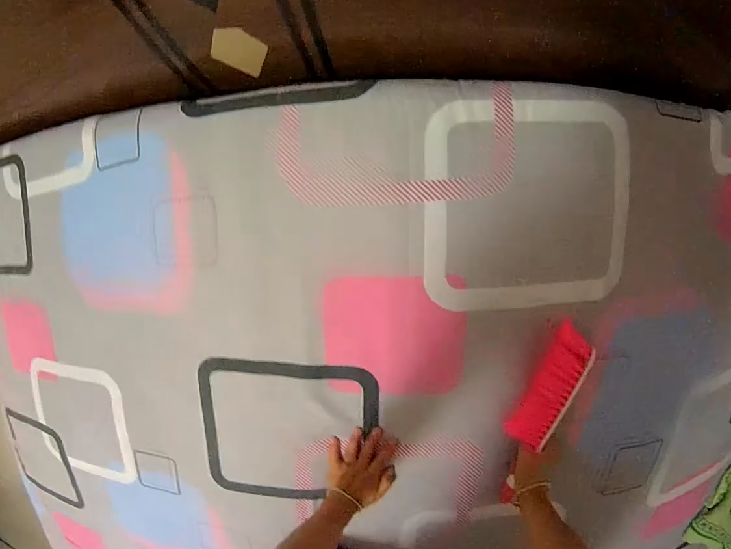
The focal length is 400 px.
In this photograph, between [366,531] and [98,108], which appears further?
[366,531]

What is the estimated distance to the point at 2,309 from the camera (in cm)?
61.2

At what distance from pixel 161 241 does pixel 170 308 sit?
10.5 centimetres

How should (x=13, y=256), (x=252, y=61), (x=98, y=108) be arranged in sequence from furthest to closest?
(x=13, y=256)
(x=98, y=108)
(x=252, y=61)

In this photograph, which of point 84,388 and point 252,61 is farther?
point 84,388

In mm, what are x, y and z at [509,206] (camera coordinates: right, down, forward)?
(183, -82, 476)

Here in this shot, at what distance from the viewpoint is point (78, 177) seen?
525 mm

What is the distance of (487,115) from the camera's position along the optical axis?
17.69 inches

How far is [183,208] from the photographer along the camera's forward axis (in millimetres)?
522

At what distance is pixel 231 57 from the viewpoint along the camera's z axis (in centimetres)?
42.4

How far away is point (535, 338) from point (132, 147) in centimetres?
63.7

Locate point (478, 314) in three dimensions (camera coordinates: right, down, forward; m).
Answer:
(0.148, 0.053, 0.507)

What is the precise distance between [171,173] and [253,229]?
15.3cm

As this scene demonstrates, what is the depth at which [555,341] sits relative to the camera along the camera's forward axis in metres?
0.487

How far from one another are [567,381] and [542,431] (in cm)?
8.4

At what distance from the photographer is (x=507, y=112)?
1.468ft

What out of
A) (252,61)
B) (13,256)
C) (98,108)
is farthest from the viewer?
(13,256)

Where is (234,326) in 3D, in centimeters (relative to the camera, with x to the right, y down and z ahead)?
(-18.8, 7.7, 55.7)

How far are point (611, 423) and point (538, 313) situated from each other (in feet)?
0.751

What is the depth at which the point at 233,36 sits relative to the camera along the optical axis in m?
0.390

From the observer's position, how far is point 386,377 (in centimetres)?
54.6

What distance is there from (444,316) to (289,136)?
1.011 ft

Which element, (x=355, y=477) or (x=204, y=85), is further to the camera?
(x=355, y=477)
